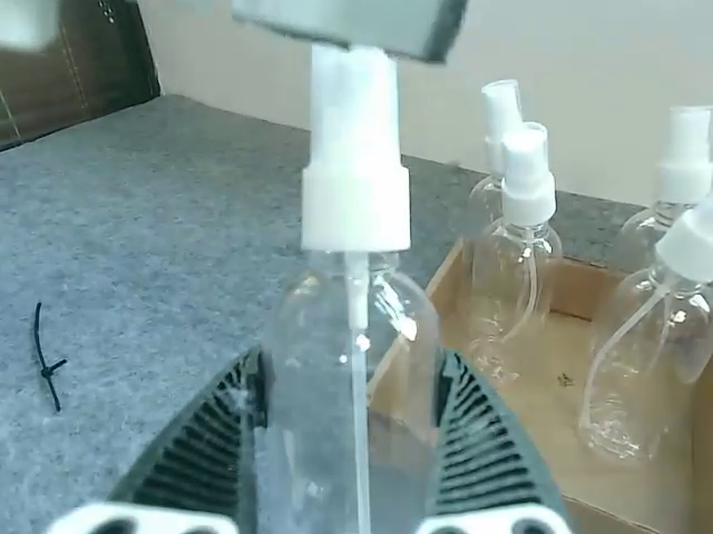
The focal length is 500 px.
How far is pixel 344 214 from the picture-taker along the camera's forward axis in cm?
10.4

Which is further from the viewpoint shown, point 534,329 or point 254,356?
point 534,329

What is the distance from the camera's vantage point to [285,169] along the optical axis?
509 mm

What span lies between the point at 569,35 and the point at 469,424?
1.266 feet

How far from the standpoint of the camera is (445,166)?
1.654 feet

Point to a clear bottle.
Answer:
(351, 335)

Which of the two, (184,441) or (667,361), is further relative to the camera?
(667,361)

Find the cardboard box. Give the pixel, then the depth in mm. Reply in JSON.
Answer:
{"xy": [557, 384], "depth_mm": 278}

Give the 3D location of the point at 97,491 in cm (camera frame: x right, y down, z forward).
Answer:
(-12.9, 10.6, 23.8)

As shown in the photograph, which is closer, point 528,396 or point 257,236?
point 528,396

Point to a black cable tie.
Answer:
(46, 371)

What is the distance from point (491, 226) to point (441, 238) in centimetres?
15.8

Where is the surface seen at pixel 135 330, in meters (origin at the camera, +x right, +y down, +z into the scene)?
(-0.152, 0.041, 0.327)

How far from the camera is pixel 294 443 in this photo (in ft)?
0.37

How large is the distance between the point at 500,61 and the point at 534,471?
41.4cm

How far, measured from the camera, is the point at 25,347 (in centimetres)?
31.8

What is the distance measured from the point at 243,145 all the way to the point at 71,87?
0.892 feet

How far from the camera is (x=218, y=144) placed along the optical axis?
568 millimetres

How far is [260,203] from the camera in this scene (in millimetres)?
457

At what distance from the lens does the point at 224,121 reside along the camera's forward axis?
623 mm
